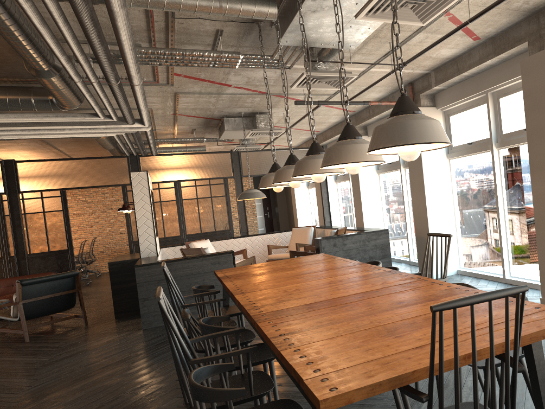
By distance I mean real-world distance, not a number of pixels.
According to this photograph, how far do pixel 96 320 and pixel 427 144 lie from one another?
265 inches

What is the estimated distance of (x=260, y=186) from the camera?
14.3 ft

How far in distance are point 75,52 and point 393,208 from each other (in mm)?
6328

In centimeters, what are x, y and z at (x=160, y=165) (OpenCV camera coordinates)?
(-223, -82, 1067)

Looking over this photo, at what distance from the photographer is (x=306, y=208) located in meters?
14.9

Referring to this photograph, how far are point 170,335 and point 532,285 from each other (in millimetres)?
4518

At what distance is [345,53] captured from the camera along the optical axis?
5.40m

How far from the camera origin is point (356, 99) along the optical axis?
788cm

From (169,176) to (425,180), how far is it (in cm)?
596

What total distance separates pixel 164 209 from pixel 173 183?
635 mm

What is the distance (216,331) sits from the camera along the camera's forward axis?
9.28ft

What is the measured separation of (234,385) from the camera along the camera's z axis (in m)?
2.52

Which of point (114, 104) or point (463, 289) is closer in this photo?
point (463, 289)

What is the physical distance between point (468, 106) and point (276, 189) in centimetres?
348

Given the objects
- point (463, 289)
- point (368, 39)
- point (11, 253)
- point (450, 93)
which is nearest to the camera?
point (463, 289)

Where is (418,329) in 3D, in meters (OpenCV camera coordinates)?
(0.60, 0.53, 1.82)

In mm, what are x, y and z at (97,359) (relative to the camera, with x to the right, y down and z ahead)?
(-1704, 1600, 5399)

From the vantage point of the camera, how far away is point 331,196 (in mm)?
12160

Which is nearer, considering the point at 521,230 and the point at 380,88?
the point at 521,230

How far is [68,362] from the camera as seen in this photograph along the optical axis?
18.0ft

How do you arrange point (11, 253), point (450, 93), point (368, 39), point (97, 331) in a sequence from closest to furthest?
point (368, 39), point (450, 93), point (97, 331), point (11, 253)

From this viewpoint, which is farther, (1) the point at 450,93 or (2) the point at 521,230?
(1) the point at 450,93

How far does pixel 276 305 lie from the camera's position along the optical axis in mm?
2786
